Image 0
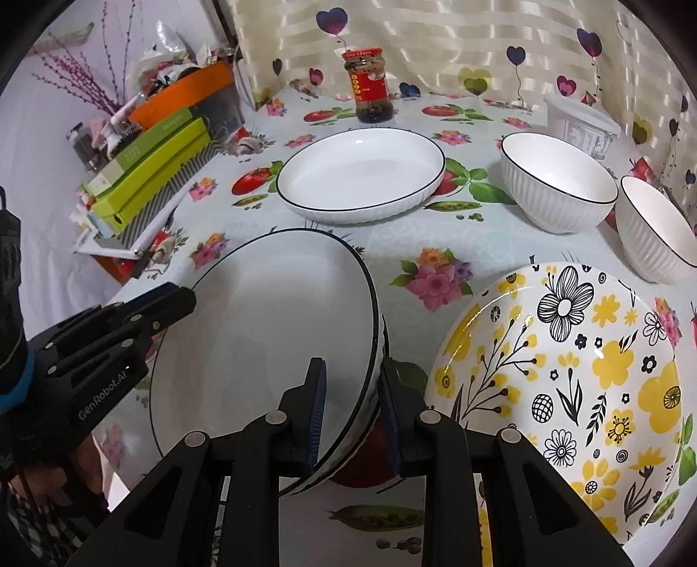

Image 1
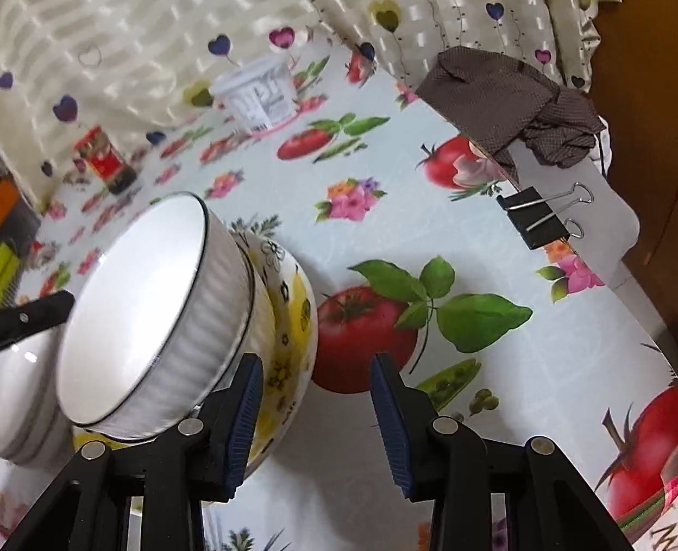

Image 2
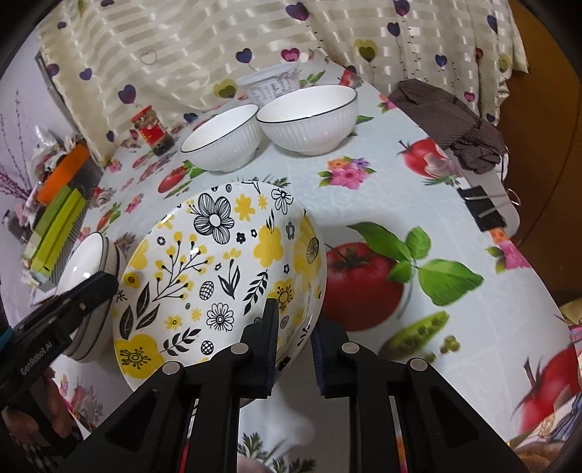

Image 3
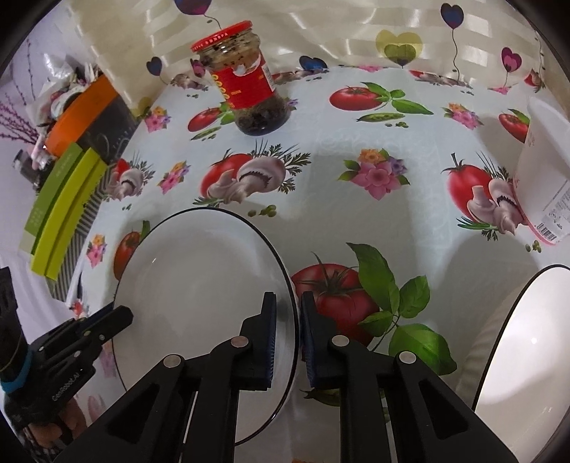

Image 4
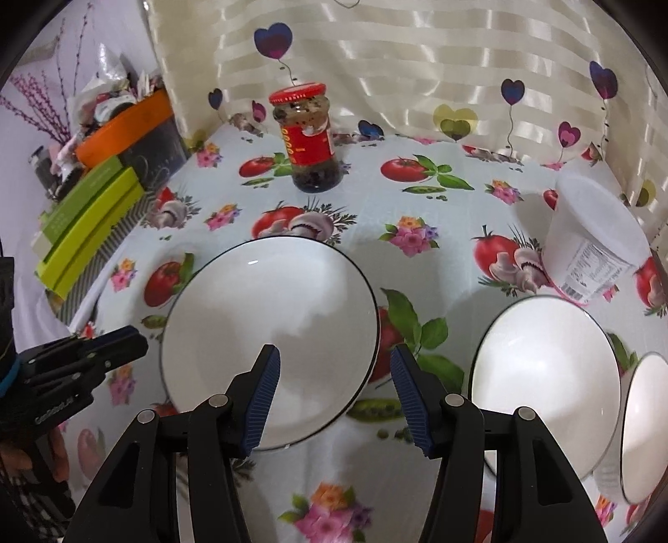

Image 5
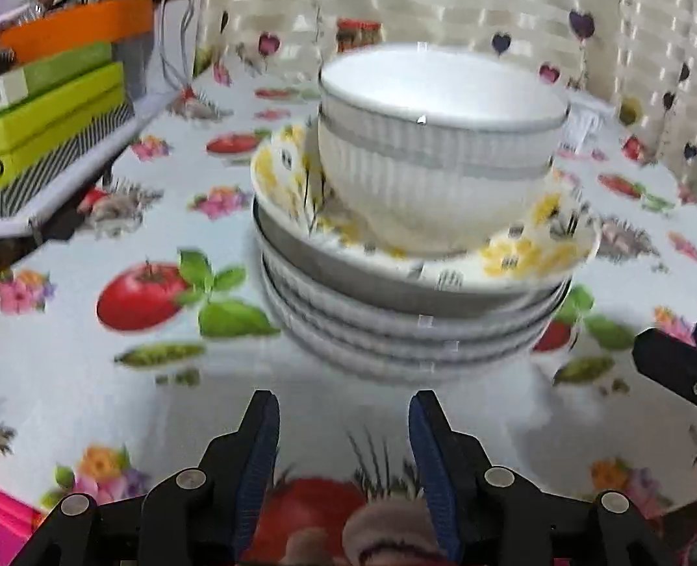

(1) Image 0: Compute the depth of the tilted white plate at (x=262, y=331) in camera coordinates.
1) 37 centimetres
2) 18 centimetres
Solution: 2
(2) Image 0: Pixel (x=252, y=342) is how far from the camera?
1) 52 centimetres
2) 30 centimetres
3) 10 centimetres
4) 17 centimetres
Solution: 4
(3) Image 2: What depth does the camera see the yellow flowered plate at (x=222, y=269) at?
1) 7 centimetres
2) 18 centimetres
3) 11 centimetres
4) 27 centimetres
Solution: 2
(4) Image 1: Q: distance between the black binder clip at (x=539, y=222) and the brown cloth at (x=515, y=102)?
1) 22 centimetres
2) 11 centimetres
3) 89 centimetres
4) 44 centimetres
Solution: 4
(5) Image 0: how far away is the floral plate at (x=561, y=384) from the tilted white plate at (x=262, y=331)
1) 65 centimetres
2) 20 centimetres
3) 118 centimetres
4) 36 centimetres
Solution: 2
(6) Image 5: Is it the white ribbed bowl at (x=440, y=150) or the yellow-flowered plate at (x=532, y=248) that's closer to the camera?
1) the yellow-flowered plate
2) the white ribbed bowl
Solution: 2
